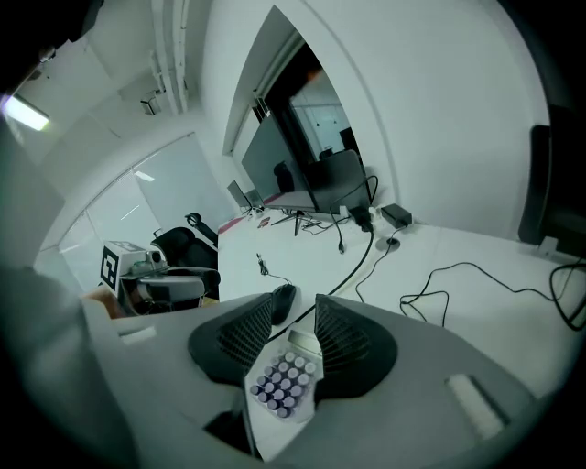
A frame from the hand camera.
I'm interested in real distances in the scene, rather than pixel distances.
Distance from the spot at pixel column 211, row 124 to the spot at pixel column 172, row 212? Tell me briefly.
roughly 148.1 cm
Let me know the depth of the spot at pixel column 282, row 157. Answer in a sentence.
I'd estimate 44.2 cm.
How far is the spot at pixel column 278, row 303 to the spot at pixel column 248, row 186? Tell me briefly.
About 213.6 cm, straight-line.
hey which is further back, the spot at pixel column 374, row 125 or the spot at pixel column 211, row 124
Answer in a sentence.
The spot at pixel column 211, row 124 is deeper.
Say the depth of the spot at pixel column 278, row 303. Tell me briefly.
Approximately 28.7 cm.
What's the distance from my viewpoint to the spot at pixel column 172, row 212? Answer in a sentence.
I'd estimate 176.1 cm.
